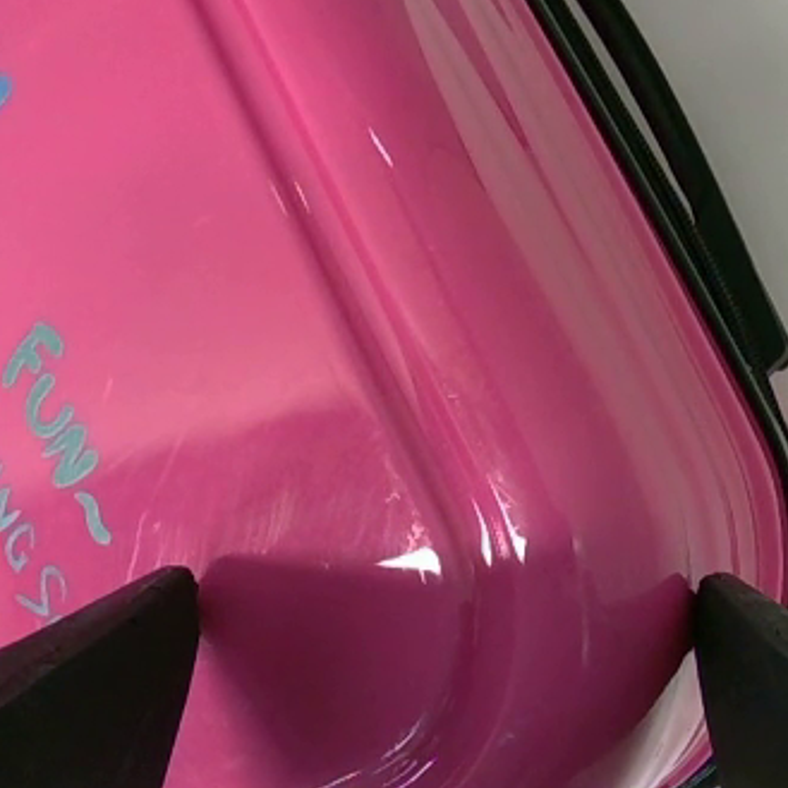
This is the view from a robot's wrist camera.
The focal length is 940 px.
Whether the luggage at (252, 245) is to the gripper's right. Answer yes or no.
no

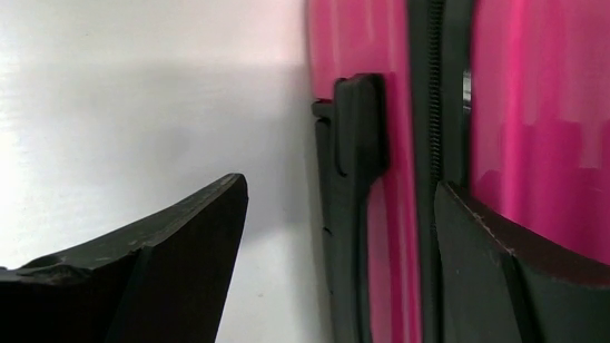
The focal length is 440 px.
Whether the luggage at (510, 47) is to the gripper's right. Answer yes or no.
yes

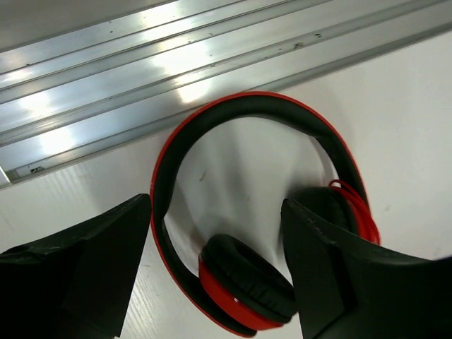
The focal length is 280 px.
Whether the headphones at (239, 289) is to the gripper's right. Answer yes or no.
yes

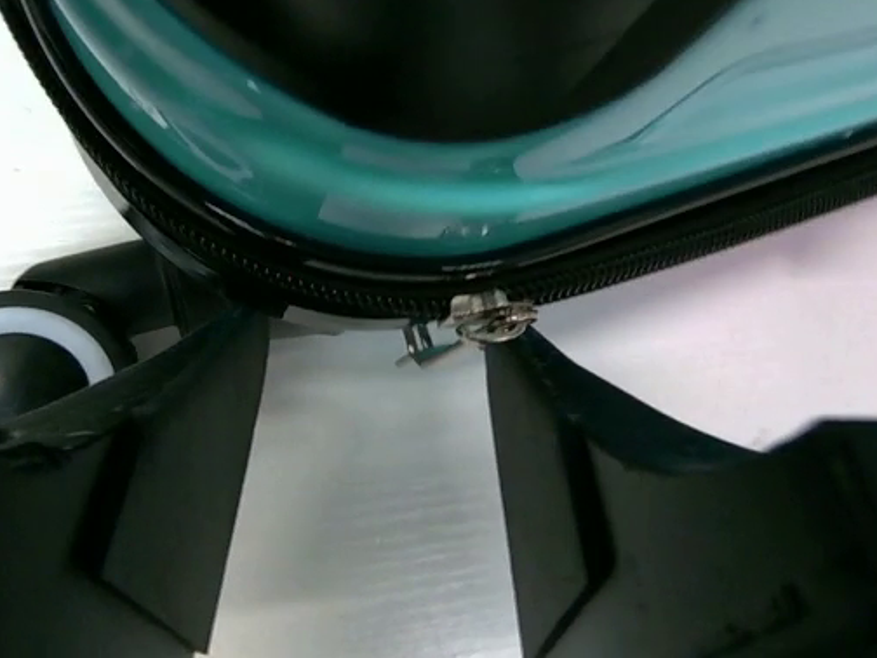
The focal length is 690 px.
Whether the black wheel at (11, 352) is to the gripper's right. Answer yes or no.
no

